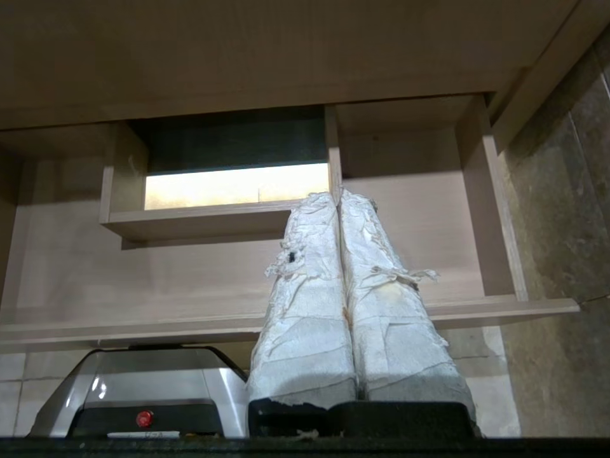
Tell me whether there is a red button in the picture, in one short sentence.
Yes, there is a red button.

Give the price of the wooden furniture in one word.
Unknown

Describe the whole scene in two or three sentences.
The camera looks down at a pale wooden drawer-like unit with compartments, one of which has a dark and a brightly lit area inside. Two gripper fingers wrapped in worn white tape reach over it from the bottom, beside a silver and black casing with a red button. Beige tiled flooring is visible around the furniture.

How far does the camera sit from the drawer @ (82, 280)? Round it.
78 centimetres

How far from the camera would you say the point at (567, 265) is? Round it.
71 centimetres

distance camera the point at (540, 212)
Round it.
77 centimetres

Any idea how far the point at (34, 259) is from the drawer @ (82, 280)? Round it.
11 centimetres

